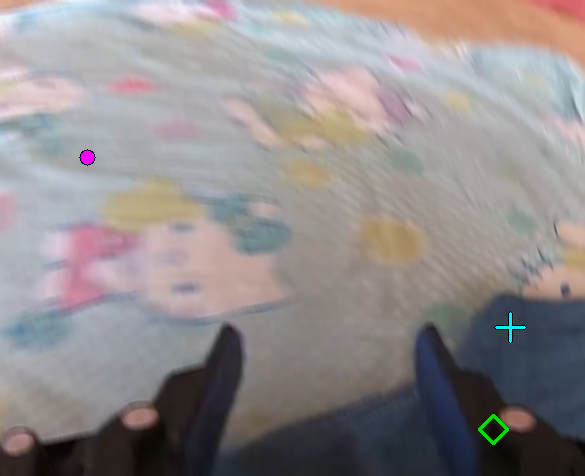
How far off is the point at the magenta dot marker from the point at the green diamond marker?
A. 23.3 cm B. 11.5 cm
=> A
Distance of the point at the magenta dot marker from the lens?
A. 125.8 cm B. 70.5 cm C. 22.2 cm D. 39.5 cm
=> C
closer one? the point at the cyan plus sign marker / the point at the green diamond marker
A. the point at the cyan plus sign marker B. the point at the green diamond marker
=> B
